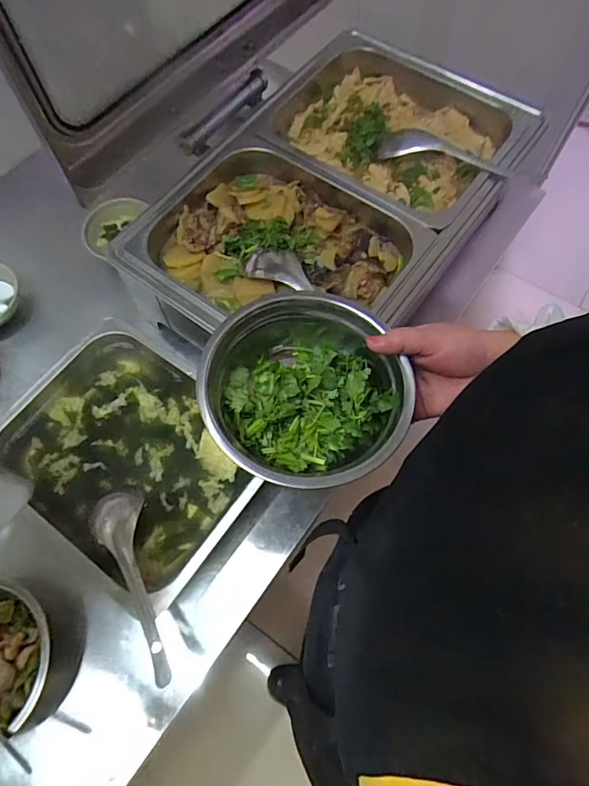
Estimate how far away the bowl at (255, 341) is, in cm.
40.0
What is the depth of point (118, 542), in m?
0.521
